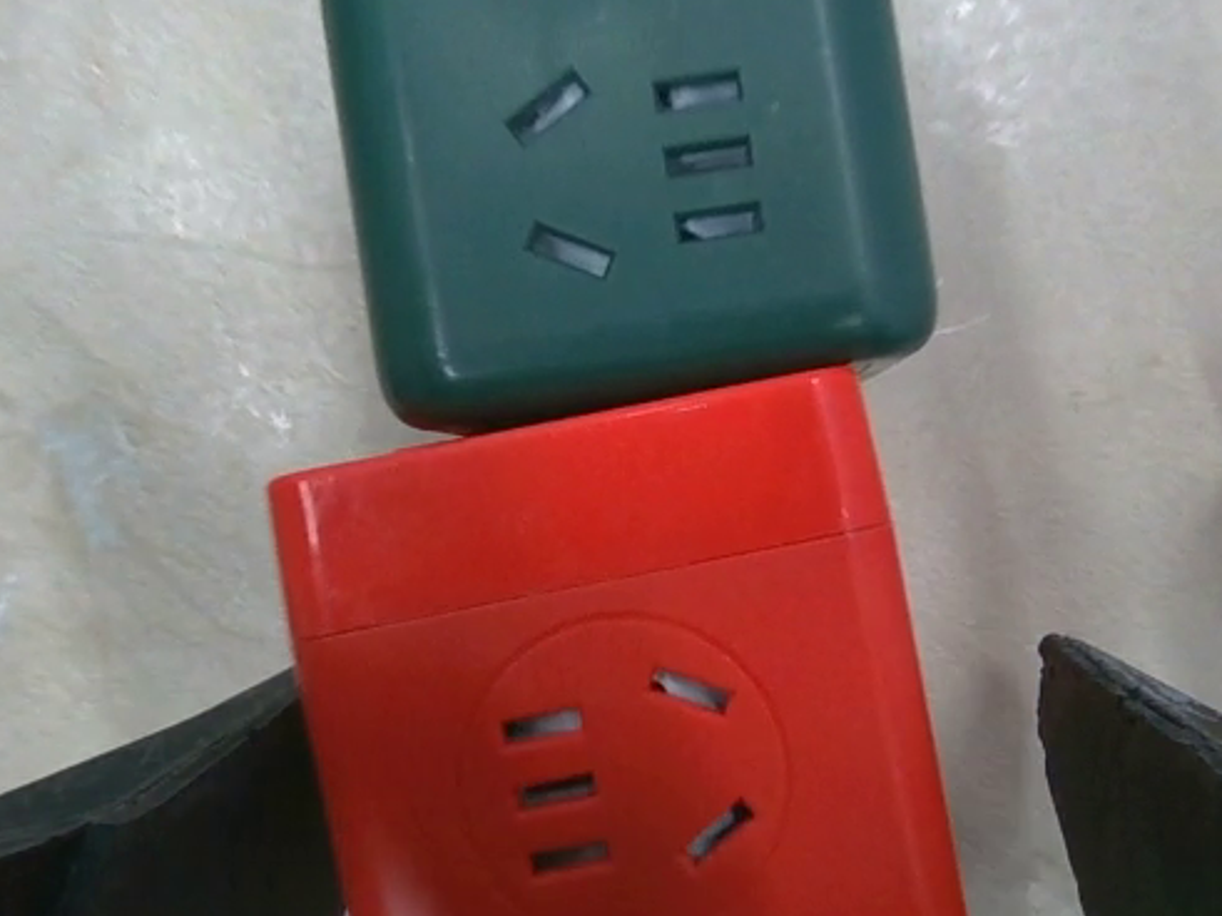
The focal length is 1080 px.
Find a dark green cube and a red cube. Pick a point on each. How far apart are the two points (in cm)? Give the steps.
Dark green cube: pixel (623, 133), depth ≈ 10.1 cm
Red cube: pixel (611, 543), depth ≈ 9.8 cm
Difference in the image plane ≈ 3.8 cm
Depth difference = 10.1 - 9.8 = 0.3 cm
Total distance = √(difference in the image plane² + depth difference²) = √(3.8² + 0.3²) = 3.8 cm
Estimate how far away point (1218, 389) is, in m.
0.16
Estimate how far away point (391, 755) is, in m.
0.10
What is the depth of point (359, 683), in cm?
9.8
